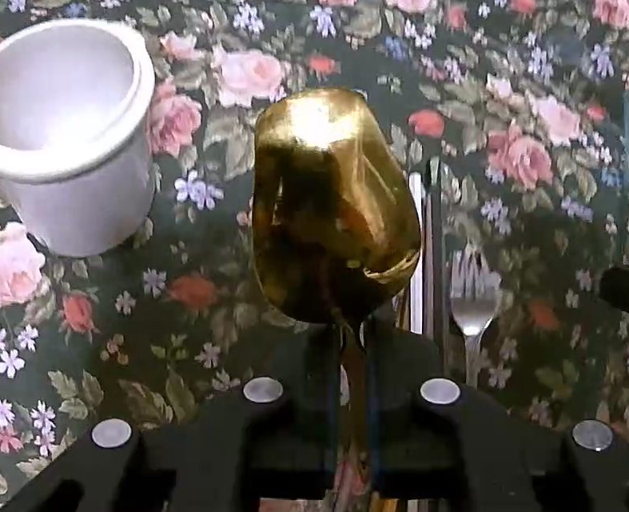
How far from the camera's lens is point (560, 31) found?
36.8 cm

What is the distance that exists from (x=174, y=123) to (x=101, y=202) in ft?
0.336

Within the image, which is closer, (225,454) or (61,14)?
(225,454)

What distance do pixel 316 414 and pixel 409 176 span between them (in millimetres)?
249

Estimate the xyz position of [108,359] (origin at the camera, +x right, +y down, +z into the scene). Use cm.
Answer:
(-10.3, 5.5, 22.9)

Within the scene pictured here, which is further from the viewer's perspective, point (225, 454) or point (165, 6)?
point (165, 6)

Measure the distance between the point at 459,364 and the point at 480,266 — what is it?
64 millimetres

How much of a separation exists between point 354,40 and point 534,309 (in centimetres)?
24.4

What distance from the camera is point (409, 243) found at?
9.3 centimetres

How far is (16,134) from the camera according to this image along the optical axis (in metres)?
0.202

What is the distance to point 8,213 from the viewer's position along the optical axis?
0.809ft

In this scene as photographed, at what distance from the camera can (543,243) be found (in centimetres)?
30.2

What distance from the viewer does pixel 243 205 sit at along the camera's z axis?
281 millimetres

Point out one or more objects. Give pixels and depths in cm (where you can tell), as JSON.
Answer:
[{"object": "white cylindrical holder", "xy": [62, 136]}, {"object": "fork", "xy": [470, 304], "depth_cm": 28.0}, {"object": "gold spoon", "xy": [334, 200], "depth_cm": 8.5}]

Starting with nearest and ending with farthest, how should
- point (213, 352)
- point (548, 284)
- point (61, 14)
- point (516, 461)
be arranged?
point (516, 461), point (213, 352), point (548, 284), point (61, 14)

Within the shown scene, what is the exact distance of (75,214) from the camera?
0.208 m

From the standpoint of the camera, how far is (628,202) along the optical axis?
0.345m

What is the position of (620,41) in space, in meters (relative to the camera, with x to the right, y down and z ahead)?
(0.272, -0.181, 0.343)
